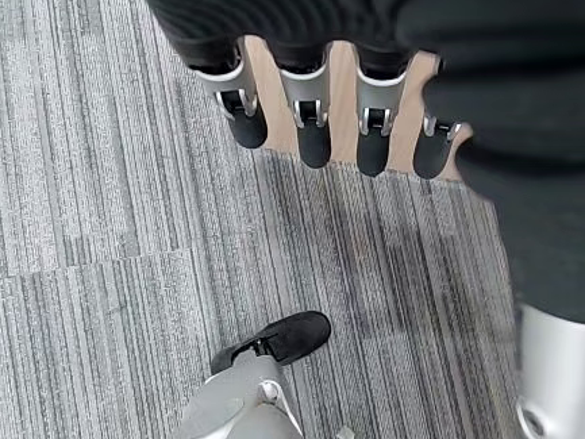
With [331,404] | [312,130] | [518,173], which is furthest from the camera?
[331,404]

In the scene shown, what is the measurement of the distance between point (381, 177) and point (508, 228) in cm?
63.5

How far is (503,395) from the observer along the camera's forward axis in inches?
24.51

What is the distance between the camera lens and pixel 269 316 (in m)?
0.620

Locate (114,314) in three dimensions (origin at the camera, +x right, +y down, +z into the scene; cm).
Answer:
(-24.5, 13.3, 60.9)

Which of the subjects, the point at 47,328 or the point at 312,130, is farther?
the point at 47,328

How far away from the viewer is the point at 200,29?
0.330 ft

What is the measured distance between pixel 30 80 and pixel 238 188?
32.8 centimetres

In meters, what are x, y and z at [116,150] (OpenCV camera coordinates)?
(-0.252, -0.097, 0.667)

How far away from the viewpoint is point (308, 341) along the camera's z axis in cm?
60.4

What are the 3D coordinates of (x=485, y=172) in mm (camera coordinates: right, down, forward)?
(30, -7, 64)

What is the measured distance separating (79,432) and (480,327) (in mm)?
601

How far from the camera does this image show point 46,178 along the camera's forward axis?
0.650m

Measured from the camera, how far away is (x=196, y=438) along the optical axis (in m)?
0.346

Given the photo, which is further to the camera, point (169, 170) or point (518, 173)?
point (169, 170)

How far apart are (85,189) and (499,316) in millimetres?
661

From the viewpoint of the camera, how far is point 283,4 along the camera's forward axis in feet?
0.266

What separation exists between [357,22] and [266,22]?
1.9 centimetres

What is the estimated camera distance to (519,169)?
2.30 inches

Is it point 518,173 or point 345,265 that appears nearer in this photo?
point 518,173

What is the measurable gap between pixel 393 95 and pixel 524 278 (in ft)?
0.302

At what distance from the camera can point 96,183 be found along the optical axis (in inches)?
25.70

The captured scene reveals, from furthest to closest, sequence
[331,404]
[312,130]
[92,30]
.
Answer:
[92,30]
[331,404]
[312,130]
